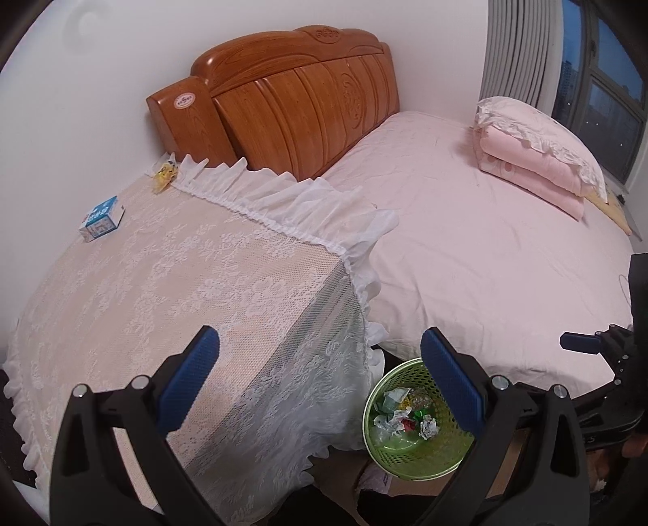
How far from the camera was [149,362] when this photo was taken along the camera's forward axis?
0.679ft

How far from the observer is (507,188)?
83.6cm

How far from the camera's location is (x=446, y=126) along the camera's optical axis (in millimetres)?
1226

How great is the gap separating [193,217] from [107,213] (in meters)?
0.214

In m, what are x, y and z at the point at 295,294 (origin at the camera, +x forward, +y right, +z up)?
(0.244, -0.024, -0.031)

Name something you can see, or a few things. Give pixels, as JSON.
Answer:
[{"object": "lace tablecloth", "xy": [162, 283]}, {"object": "small blue-and-white box", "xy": [101, 218]}]

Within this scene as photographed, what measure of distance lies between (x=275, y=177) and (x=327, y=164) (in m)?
0.617

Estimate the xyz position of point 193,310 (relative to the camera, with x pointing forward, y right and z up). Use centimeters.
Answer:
(24.3, -13.7, -5.2)

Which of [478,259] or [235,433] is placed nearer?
[235,433]

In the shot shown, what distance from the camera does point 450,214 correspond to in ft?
2.441

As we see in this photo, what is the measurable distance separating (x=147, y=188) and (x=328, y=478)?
42.97 inches

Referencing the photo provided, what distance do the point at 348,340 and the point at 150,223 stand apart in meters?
0.385

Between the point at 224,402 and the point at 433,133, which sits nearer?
the point at 224,402

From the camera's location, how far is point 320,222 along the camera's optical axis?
0.967ft

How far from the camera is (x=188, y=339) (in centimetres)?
22.2

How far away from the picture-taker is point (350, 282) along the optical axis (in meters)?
0.286

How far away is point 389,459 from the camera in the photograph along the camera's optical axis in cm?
43.8

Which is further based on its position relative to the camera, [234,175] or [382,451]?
[382,451]
